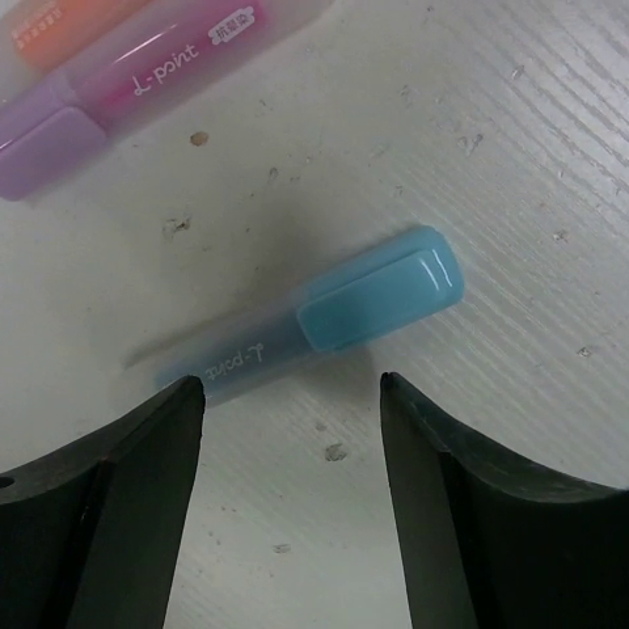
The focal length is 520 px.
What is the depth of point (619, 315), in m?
0.14
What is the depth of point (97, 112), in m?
0.14
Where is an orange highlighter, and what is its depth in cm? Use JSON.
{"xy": [39, 33], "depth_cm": 13.8}
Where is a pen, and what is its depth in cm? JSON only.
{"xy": [401, 282], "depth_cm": 13.7}
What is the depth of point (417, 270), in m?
0.14
